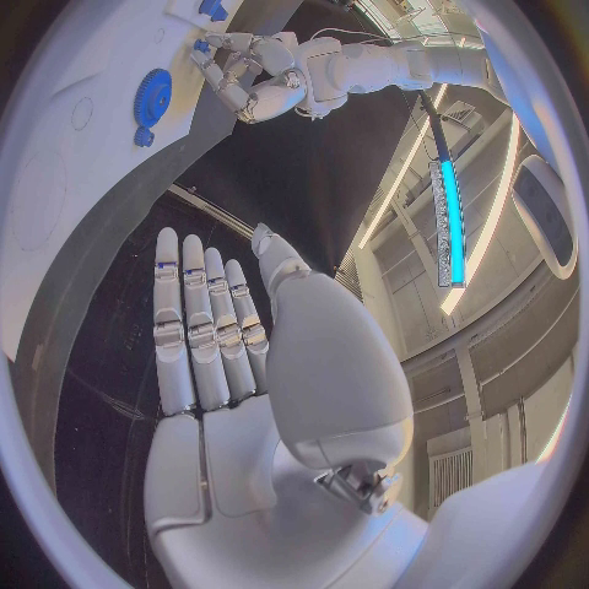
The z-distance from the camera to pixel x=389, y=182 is 8.1 feet.
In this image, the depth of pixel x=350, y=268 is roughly 6.2 feet.
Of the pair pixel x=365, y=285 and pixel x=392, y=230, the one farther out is pixel x=392, y=230.
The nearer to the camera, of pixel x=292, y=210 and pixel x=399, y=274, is pixel x=292, y=210.
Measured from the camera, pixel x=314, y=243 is 3.8 feet away.
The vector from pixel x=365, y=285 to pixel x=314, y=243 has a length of 3.9 feet.
